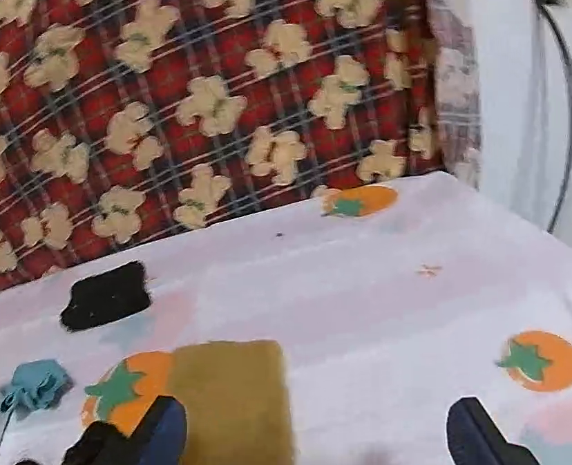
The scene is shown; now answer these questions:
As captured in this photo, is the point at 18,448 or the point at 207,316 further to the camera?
the point at 207,316

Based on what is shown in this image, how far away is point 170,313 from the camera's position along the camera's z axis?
346mm

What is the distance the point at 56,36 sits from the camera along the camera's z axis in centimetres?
38.4

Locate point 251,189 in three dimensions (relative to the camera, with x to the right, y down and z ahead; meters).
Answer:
(-0.042, -0.053, 0.521)

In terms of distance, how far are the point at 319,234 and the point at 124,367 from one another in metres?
0.232

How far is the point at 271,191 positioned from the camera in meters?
0.525

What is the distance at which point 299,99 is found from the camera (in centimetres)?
48.7

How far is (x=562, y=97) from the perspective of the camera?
0.521 m

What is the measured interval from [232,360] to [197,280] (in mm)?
204

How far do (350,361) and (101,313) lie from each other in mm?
230

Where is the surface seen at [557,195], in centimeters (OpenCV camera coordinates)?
(42.6, -7.3, 57.5)

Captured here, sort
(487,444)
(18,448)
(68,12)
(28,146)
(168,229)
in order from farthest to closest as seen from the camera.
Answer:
(168,229), (28,146), (68,12), (18,448), (487,444)

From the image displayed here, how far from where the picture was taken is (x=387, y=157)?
524mm

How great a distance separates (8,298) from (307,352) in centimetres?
43.9

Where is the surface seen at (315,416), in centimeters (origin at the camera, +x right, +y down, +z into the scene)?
(1.5, 9.6, 20.7)

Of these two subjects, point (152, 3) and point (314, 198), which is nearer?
point (152, 3)

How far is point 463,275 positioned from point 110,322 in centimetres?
30.2

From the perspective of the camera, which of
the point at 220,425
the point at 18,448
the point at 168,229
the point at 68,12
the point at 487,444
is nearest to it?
the point at 487,444

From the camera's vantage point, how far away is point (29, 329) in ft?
1.245

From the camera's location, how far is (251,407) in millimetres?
165

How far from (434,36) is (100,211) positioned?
0.444 m

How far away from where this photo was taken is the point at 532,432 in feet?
0.524

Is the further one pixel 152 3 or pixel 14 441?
pixel 152 3
